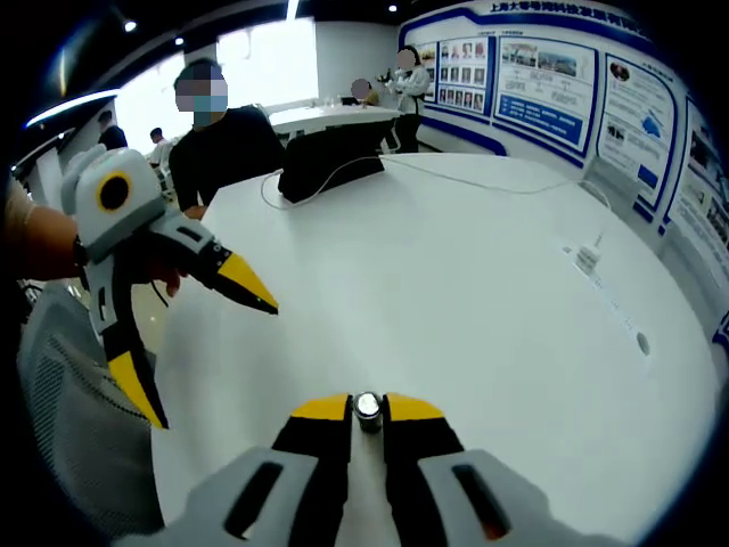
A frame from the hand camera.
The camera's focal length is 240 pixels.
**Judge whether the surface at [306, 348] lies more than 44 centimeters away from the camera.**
Nope

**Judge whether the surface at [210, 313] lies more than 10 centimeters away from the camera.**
Yep

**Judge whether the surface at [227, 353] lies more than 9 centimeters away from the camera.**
Yep

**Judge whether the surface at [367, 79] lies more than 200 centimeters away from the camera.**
Yep

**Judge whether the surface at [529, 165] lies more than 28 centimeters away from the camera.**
Yep

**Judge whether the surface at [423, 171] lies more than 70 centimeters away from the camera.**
Nope

